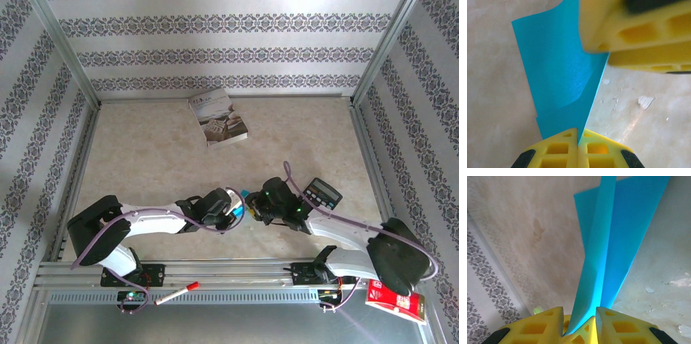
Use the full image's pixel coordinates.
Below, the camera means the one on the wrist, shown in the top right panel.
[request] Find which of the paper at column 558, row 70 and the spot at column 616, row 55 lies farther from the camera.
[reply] paper at column 558, row 70
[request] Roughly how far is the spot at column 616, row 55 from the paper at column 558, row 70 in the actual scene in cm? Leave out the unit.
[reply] 6.5
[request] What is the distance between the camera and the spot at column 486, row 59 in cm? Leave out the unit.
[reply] 12.6
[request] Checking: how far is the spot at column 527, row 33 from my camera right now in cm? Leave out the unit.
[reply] 13.5
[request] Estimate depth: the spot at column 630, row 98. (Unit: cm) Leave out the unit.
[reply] 13.3
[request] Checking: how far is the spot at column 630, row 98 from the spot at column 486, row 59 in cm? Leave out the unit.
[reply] 14.0
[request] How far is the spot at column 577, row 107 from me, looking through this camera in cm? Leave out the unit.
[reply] 12.4
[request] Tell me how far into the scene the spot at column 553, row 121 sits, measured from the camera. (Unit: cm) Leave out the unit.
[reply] 12.0
